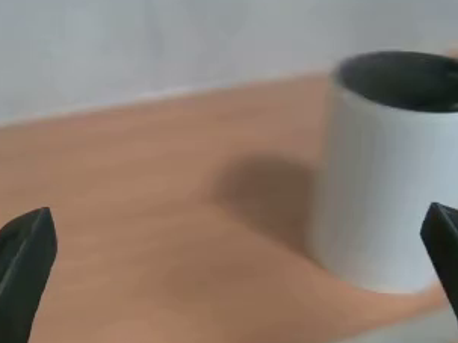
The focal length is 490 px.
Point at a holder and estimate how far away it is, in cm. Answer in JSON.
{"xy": [405, 179], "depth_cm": 41.7}
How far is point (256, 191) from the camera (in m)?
0.654
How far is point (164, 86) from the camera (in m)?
0.894
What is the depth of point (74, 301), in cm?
50.3
